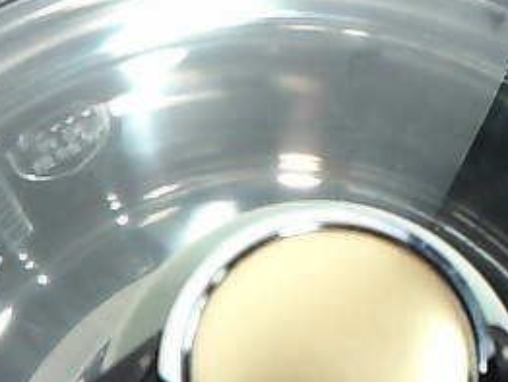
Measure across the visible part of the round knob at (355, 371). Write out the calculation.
True span: about 3.5 cm
Edges: (189, 371), (474, 371)
Apparent span = 474 - 189 = 285 px
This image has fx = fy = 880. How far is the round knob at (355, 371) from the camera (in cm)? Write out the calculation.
Depth = focal length * true span / apparent span = 880 * 3.5 / 285 = 10.8 cm
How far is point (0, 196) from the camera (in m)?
0.211
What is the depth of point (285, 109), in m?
0.235
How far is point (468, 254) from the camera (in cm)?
25.9
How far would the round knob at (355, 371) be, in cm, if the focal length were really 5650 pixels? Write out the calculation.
Depth = focal length * true span / apparent span = 5650 * 3.5 / 285 = 69.4 cm
